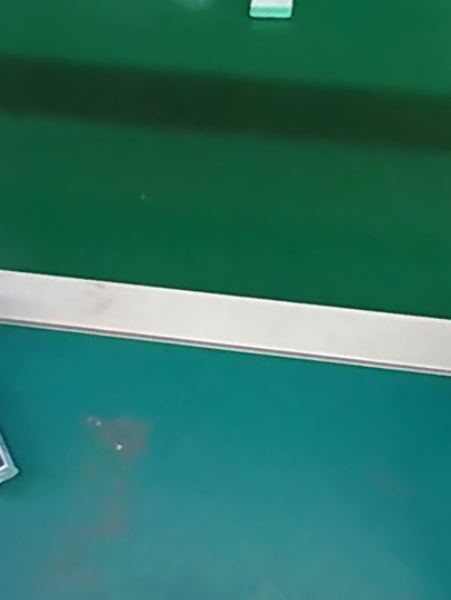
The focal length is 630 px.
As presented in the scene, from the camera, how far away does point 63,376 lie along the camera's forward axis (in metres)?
0.437

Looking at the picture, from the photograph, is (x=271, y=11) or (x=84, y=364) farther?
(x=271, y=11)

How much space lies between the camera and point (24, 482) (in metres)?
0.410

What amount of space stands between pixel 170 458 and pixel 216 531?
2.07 inches

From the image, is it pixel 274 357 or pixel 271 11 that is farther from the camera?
pixel 271 11

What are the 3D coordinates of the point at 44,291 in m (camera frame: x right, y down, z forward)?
(-0.135, -0.006, 0.465)

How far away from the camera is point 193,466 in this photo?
403 mm

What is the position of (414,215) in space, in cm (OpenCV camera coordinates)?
(17.5, -7.9, 59.0)

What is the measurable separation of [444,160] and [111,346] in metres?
0.337

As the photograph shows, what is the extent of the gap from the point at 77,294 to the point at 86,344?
0.127 feet

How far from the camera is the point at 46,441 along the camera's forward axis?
418 millimetres

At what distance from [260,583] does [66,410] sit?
16.6cm

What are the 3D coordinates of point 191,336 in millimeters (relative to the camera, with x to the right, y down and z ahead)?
(-25, 26, 455)

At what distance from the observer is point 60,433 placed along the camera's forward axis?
1.377 feet

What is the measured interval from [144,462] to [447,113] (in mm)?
387

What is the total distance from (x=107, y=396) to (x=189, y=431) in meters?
0.063

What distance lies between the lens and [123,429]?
1.377 ft

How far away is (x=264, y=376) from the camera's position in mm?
431

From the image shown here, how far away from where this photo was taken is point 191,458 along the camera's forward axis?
40.5cm

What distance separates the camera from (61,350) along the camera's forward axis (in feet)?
1.470
